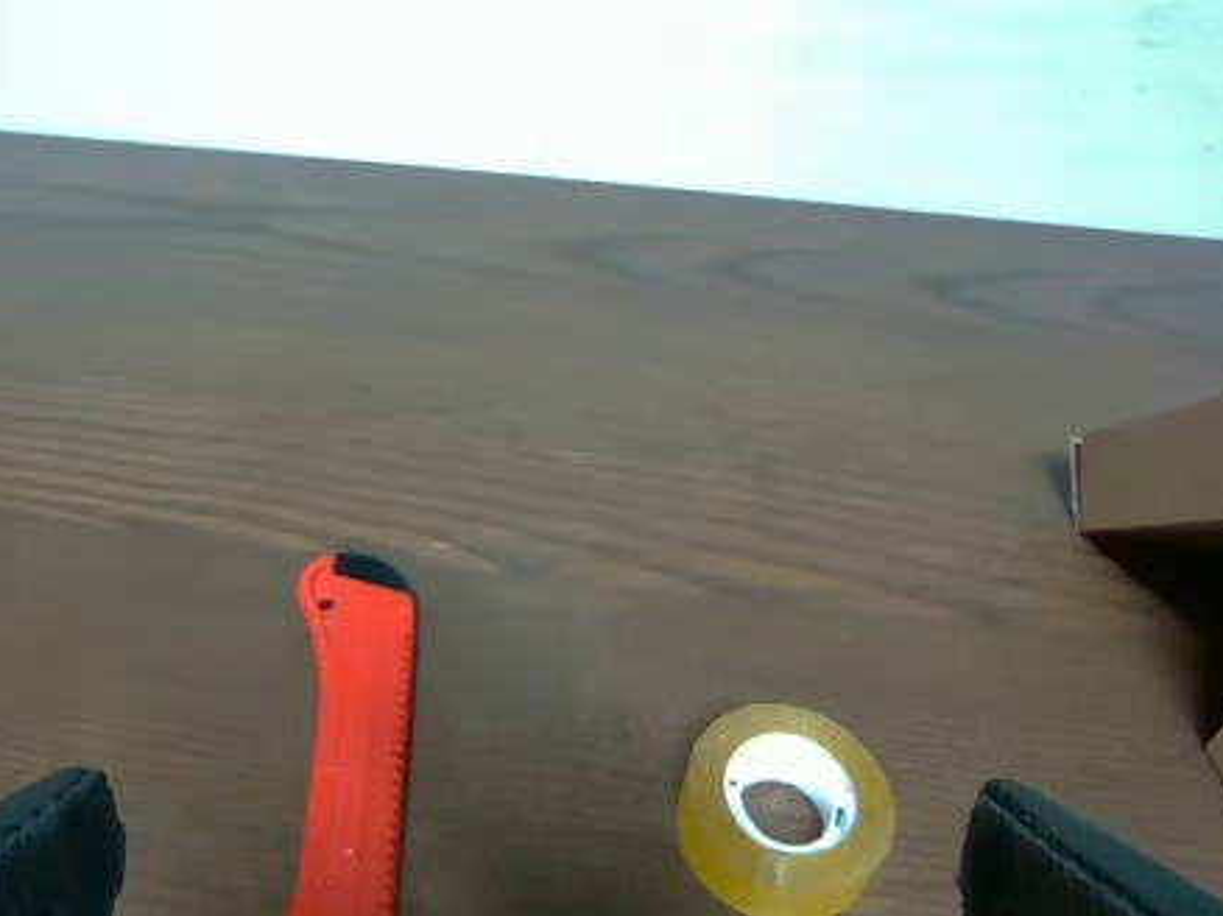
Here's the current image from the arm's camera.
> If arms enter from the left and right edges of the photo and the nearer arm always does the grasp, should the left arm take the red box cutter?
yes
> If a scanner moves across this frame left to right, which of the yellow tape roll or the red box cutter gets scanned earlier?
the red box cutter
> Pushing a blind up over this picture from the bottom, which disappears first: the yellow tape roll or the red box cutter?
the yellow tape roll
> Compared with the yellow tape roll, does the red box cutter have more room between it and the photo's bottom edge?
yes
